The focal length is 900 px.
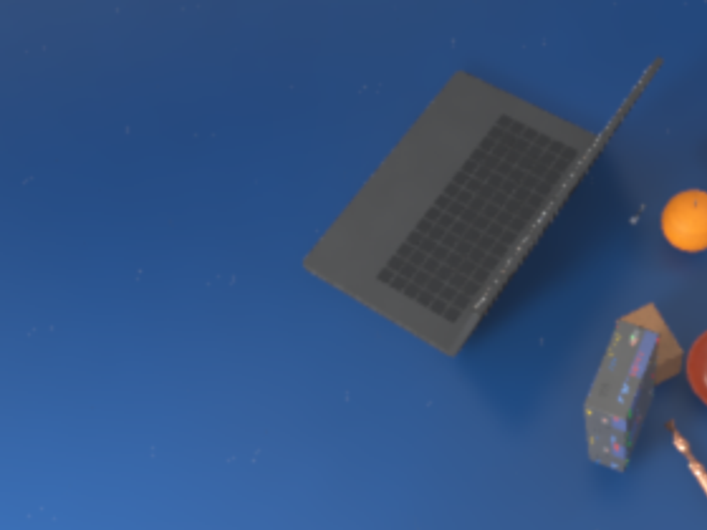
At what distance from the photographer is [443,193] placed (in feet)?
3.540

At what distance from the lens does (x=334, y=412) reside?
100.1cm

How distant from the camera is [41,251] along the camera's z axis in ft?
3.948

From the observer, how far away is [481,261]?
1.024 meters
